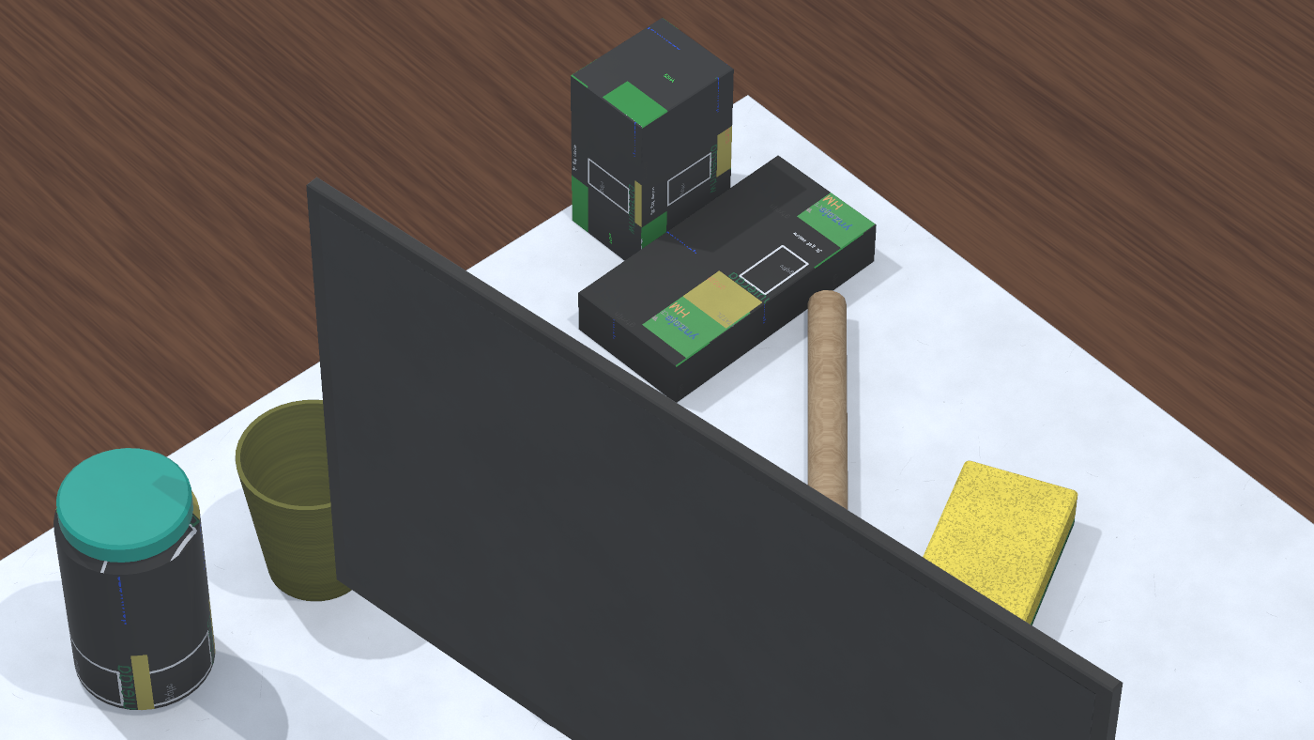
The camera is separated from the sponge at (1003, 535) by 2.54 m.
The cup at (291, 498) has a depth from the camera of 2.56 m.
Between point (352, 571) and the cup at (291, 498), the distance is 0.18 m.
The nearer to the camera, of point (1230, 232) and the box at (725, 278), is the box at (725, 278).
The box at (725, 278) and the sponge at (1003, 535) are 0.27 m apart.
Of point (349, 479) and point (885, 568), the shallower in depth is point (885, 568).
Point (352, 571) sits 2.39 m from the camera.
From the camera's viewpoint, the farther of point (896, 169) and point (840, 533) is point (896, 169).
